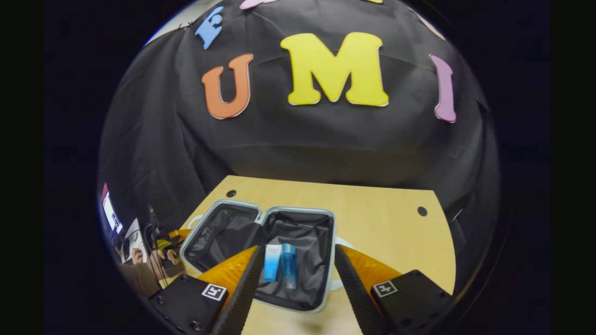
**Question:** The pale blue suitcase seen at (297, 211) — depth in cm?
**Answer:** It's roughly 49.6 centimeters from the lens.

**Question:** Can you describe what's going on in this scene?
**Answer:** A gripper with orange and black fingers is reaching toward a small open case on a light wooden table, with blue items inside the case. Behind the table hangs dark fabric decorated with large colourful letters. The view is rounded by a fisheye lens, and some clutter shows at the left edge.

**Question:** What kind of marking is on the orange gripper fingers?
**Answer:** Black-and-white square markers

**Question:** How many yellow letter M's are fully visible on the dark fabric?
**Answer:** There is one yellow letter M.

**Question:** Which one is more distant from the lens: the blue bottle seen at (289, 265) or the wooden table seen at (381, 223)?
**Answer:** The more distant is the wooden table.

